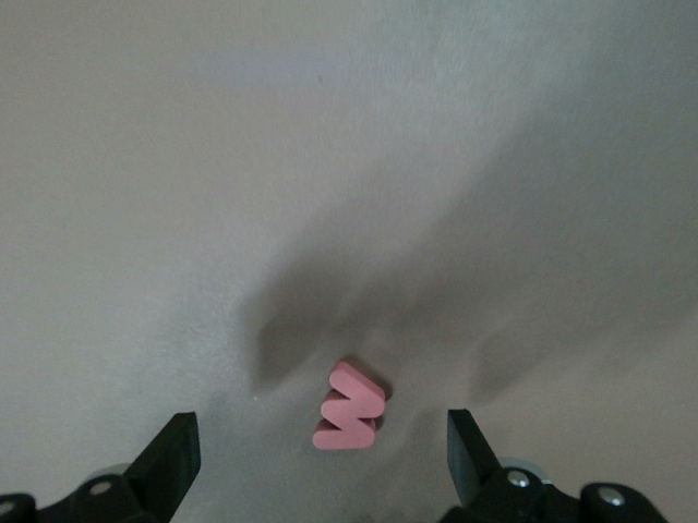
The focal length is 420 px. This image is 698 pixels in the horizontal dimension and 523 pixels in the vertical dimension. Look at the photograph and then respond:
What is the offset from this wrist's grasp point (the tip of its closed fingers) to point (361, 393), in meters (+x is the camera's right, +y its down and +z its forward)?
(0.015, -0.009, 0.000)

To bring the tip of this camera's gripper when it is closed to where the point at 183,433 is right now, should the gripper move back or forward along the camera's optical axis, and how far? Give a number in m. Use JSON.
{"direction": "back", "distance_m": 0.029}

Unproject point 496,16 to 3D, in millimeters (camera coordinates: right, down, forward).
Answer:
(50, -85, 144)

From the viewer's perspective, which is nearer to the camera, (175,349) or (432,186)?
(432,186)

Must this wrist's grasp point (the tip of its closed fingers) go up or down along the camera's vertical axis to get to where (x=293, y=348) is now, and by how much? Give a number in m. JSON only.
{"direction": "up", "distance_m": 0.025}

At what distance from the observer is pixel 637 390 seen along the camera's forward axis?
0.162 metres

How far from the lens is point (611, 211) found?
152 millimetres

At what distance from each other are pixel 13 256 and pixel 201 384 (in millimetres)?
96

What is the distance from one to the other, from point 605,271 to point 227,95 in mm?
155

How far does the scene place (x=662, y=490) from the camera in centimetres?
16.8

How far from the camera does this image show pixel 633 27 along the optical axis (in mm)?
141

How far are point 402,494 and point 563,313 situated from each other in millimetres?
101

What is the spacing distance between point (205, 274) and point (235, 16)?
9.7 cm

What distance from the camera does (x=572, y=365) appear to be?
0.163m

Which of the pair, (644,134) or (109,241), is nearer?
(644,134)

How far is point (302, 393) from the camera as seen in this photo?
176 millimetres

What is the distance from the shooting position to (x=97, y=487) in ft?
0.333

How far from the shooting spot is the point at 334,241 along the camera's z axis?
0.163m

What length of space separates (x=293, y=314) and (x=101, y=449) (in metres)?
0.113

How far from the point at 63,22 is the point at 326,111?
0.344ft

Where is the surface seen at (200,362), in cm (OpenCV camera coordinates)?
(-6.4, 4.2, 17.7)

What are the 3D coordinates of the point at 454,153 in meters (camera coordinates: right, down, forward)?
(0.037, -0.040, 0.153)

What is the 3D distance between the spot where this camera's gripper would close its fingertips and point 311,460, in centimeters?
3.1

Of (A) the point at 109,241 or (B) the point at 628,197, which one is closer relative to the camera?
(B) the point at 628,197

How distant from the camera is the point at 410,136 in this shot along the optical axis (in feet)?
0.504
